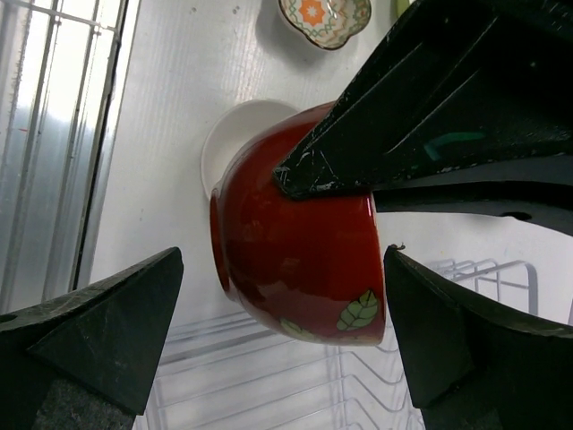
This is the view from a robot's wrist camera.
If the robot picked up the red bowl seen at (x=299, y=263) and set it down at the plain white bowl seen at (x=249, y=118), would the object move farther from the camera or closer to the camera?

farther

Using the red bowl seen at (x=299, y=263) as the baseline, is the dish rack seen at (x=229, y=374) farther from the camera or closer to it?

farther

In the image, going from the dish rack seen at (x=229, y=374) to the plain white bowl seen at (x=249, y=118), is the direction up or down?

up

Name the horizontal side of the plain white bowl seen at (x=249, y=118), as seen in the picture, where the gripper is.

right

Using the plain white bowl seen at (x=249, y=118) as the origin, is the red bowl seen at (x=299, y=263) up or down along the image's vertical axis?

down

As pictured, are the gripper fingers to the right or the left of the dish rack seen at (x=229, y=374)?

right

